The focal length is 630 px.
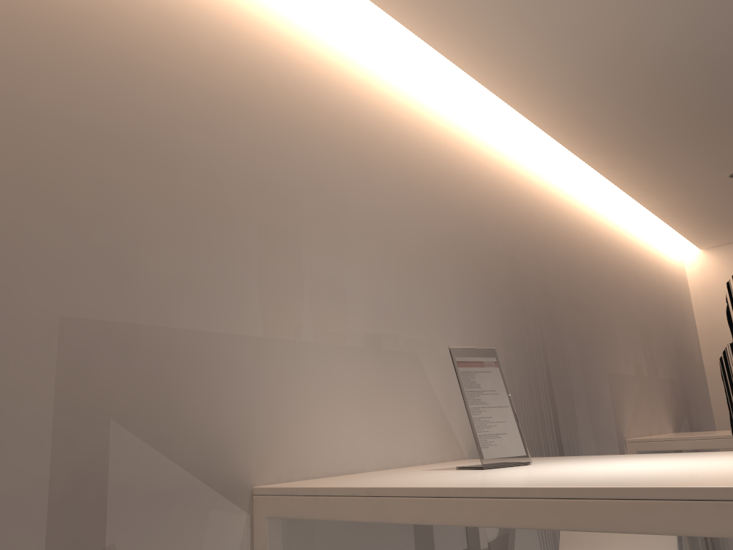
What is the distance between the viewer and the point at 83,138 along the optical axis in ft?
4.52

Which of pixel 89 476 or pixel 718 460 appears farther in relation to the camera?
pixel 718 460

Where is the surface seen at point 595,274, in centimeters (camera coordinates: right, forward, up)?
(136, 377, 0)

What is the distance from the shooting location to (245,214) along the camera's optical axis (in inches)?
66.9

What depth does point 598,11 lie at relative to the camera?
226 cm

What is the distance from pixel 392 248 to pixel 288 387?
0.71m

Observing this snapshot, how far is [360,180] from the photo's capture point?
6.99 feet

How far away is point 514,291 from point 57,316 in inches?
81.0

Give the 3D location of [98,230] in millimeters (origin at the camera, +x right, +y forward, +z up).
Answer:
(-574, 1360, 96)

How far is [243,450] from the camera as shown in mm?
1534

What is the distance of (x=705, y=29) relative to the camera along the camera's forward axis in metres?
2.40

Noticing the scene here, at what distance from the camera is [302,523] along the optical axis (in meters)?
1.63

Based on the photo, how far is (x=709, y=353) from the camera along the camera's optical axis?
5.42 m

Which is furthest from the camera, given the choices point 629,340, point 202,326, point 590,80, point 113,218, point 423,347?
point 629,340

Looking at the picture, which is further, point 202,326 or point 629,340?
point 629,340

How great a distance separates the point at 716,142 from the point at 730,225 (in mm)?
1826

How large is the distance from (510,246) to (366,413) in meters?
1.34

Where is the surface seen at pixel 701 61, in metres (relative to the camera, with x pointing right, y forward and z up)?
(1.38, 2.61, 0.88)

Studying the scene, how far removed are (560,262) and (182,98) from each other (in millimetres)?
2344

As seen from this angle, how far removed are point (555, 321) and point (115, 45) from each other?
238 centimetres

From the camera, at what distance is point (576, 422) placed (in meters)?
3.10

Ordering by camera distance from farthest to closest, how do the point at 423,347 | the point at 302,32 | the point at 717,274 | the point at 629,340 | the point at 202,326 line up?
1. the point at 717,274
2. the point at 629,340
3. the point at 423,347
4. the point at 302,32
5. the point at 202,326

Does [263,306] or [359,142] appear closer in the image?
[263,306]
